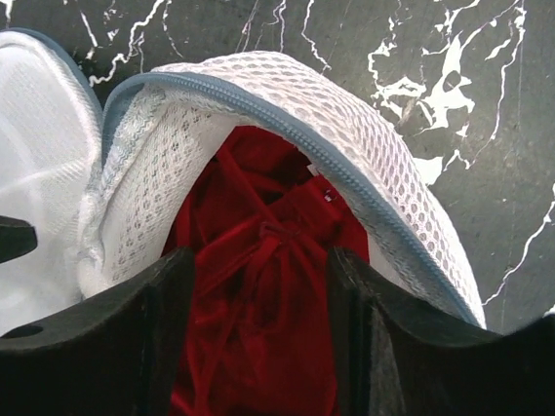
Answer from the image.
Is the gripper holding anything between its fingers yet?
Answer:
It doesn't appear to be gripping anything
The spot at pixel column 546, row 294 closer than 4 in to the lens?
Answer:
nope
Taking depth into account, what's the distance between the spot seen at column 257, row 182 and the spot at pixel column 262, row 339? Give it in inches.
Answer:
around 2.7 in
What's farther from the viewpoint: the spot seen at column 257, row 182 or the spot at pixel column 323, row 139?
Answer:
the spot seen at column 257, row 182
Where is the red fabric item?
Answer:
Inside the white mesh bag
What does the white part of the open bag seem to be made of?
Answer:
It seems to be made of a fine mesh fabric.
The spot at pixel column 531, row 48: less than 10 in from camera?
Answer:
yep
